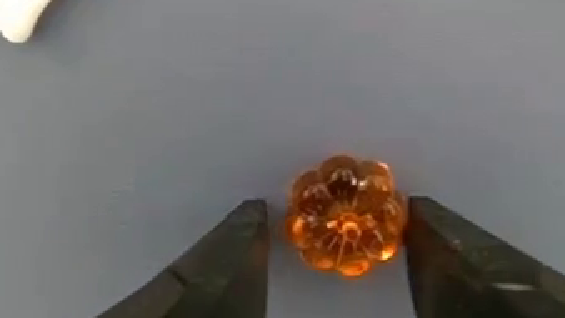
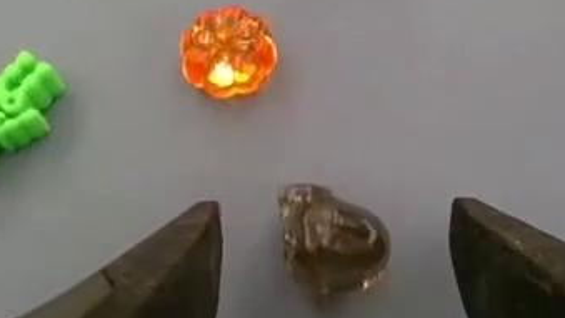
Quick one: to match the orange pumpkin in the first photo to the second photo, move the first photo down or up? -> Up
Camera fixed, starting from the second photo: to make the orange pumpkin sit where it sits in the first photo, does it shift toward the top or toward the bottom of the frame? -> Toward the bottom
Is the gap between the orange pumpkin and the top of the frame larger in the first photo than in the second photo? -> Yes
